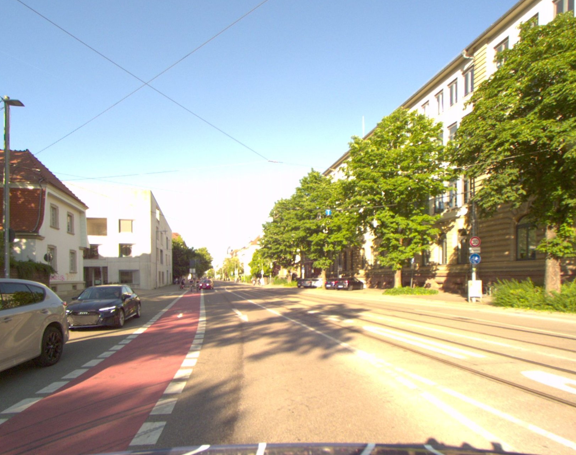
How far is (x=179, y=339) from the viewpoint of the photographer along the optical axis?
28.0ft

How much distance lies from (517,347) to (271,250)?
47512 mm

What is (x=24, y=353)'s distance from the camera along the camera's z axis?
4731 mm

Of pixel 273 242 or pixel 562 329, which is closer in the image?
pixel 562 329

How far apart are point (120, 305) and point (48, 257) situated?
1453cm

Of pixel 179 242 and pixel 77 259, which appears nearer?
pixel 77 259

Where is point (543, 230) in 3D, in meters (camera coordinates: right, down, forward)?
(11.51, 0.30, 15.83)

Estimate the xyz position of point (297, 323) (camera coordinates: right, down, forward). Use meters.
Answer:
(0.29, 3.40, 11.00)

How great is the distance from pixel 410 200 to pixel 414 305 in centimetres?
1114

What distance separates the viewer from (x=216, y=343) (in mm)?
7904

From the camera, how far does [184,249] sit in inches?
3022

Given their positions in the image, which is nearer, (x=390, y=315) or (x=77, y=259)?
(x=390, y=315)

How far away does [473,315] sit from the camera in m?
14.1

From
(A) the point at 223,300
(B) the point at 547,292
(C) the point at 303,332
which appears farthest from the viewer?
(A) the point at 223,300

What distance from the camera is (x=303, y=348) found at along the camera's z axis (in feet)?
24.1

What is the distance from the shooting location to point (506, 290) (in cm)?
1649

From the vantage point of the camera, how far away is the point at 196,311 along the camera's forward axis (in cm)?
1519

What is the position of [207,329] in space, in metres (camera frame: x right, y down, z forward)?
(-2.69, 3.36, 10.10)

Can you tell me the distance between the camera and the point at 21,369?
456 cm

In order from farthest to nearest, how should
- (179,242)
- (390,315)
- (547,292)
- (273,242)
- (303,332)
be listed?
(179,242) → (273,242) → (547,292) → (390,315) → (303,332)

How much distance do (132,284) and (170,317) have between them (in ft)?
109

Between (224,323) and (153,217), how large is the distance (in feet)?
126

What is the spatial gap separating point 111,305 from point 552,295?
1768 cm
